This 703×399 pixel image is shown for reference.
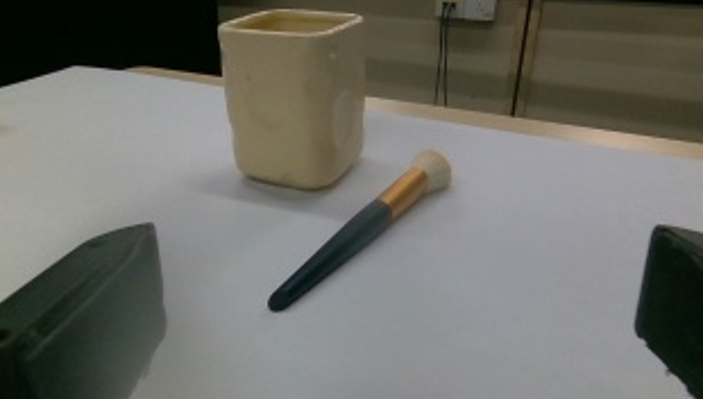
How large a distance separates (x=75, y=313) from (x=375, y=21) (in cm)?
163.3

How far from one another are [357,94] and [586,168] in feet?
0.598

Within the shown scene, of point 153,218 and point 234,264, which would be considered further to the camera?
point 153,218

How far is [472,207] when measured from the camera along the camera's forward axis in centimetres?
32.6

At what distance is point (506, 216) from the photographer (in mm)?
315

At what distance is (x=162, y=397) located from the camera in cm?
20.1

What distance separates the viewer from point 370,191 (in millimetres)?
349

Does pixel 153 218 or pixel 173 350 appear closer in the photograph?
pixel 173 350

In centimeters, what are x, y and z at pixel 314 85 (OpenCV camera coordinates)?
(-2.3, -7.1, 30.7)

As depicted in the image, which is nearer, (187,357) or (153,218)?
(187,357)

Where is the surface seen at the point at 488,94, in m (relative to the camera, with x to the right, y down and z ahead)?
(0.432, -0.332, 1.554)

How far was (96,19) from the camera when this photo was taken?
4.116ft

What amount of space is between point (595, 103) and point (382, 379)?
4.811ft

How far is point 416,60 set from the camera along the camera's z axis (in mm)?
1585

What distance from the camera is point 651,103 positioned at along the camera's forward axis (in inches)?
54.09

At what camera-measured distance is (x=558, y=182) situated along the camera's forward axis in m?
0.353

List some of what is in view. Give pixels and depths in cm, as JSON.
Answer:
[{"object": "cream square cup", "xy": [293, 96], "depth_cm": 31.1}]

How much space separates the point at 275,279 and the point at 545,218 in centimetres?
17.4
